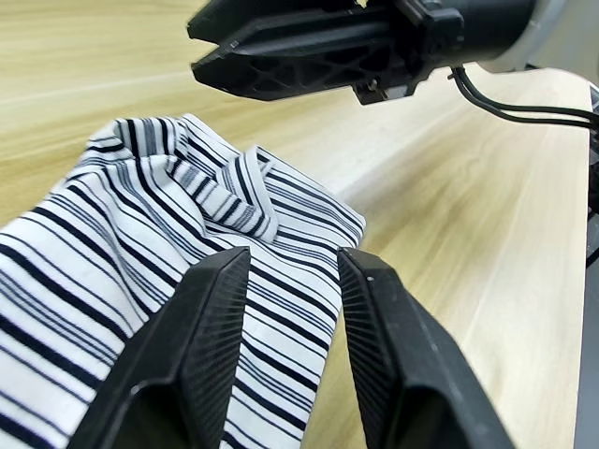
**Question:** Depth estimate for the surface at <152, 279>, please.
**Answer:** 14.6 centimeters

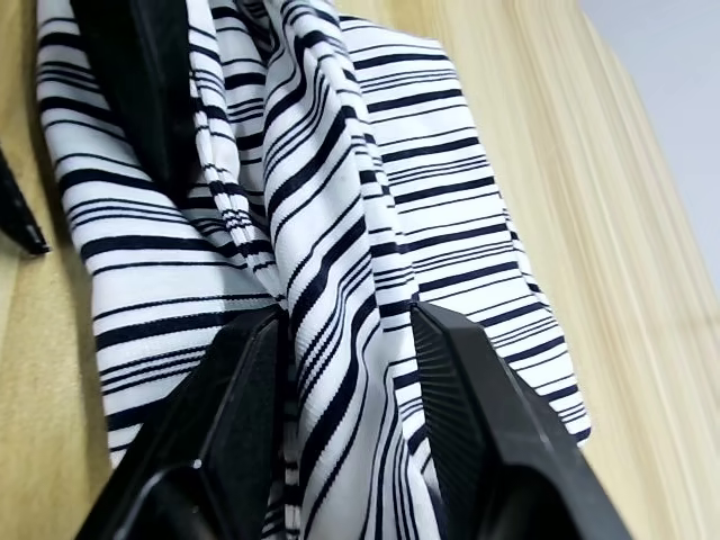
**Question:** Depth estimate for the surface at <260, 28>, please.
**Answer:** 12.5 centimeters

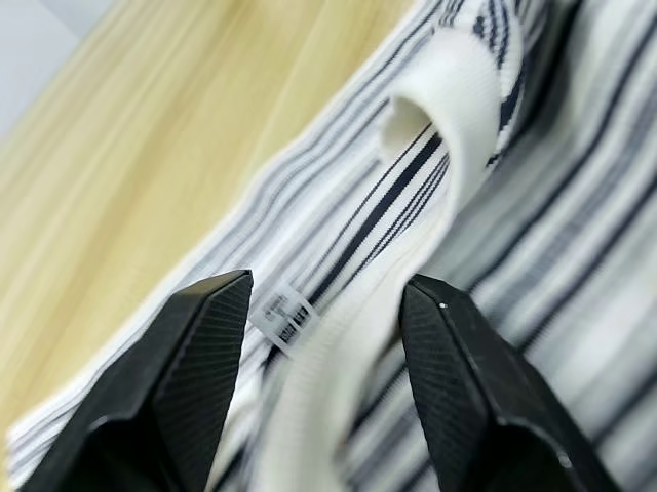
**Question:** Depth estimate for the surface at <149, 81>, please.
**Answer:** 30.9 centimeters

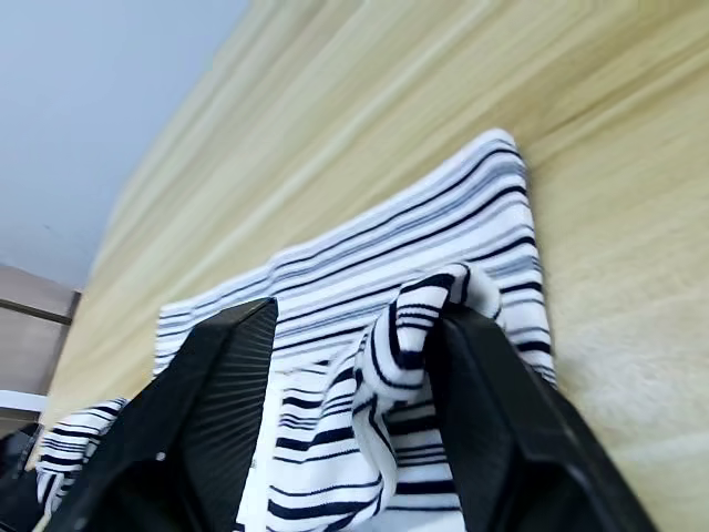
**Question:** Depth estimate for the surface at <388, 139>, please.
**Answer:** 21.3 centimeters

